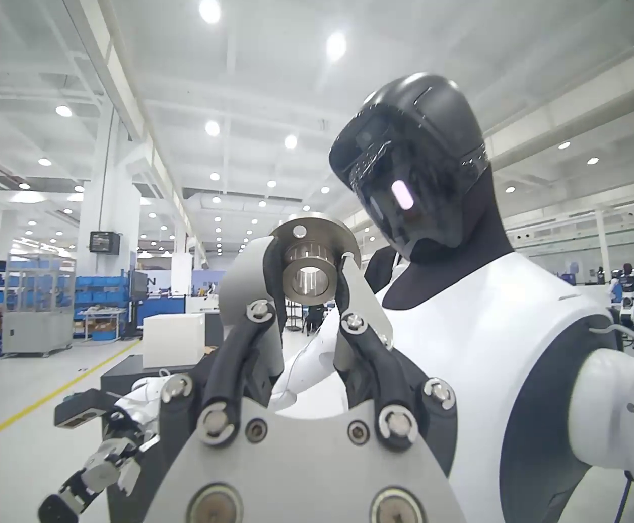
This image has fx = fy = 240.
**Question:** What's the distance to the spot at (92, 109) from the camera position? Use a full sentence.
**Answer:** The depth of the spot at (92, 109) is 14.2 ft.

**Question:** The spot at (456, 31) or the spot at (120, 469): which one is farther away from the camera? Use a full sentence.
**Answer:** Ranking the spot at (456, 31) and the spot at (120, 469) by depth, the farther comes out as the spot at (456, 31).

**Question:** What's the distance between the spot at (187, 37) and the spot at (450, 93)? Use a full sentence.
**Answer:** In the real scene, the spot at (187, 37) and the spot at (450, 93) are separated by 17.0 ft, point to point.

